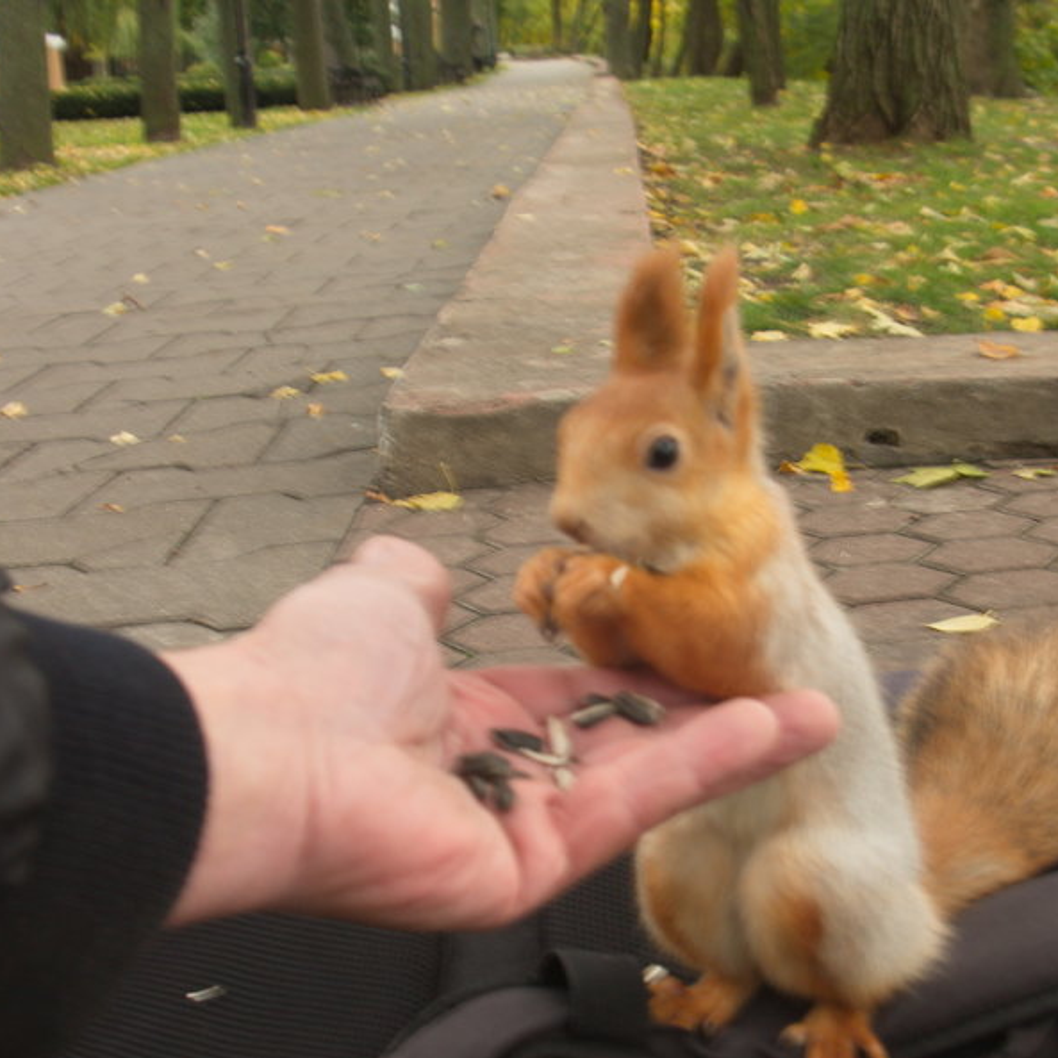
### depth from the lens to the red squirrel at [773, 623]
Around 62.3 centimetres.

